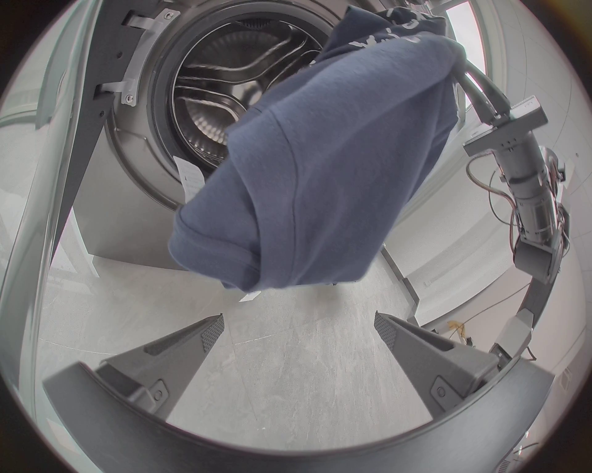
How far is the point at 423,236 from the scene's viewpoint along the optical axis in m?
1.803

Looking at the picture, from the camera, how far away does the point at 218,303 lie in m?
0.429

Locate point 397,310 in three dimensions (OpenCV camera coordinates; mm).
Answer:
(1007, 730, 1317)

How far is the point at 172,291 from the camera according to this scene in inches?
14.13

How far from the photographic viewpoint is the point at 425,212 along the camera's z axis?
5.817ft

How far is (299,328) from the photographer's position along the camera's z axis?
0.557 metres

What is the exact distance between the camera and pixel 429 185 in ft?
4.877

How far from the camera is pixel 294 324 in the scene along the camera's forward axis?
1.827 ft

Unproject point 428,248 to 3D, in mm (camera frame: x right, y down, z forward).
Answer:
(1790, 171, 1769)

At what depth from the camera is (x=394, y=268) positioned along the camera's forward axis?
2.088 meters

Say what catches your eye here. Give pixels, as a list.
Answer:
- garment [320,166]

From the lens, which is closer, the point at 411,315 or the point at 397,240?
the point at 411,315

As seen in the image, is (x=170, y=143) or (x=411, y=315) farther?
(x=411, y=315)

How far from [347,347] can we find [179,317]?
69.3 cm

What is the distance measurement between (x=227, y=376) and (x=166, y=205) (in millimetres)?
426

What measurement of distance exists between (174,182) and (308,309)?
2.121ft

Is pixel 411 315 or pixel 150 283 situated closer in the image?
pixel 150 283

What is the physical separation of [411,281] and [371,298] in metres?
1.446
